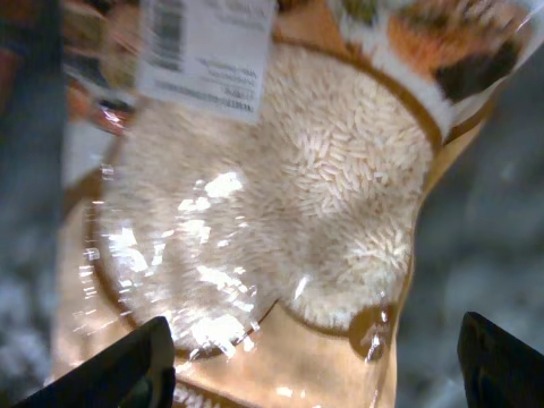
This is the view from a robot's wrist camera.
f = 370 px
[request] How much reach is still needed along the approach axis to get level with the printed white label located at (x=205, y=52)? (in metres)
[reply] 0.062 m
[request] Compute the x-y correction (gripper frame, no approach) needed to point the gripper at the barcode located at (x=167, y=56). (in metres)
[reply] left: 0.051 m and up: 0.063 m
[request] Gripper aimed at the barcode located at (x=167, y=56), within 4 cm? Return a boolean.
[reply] false
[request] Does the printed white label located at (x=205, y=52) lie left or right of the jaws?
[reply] left
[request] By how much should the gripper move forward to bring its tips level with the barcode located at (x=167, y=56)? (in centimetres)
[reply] 6.5 cm
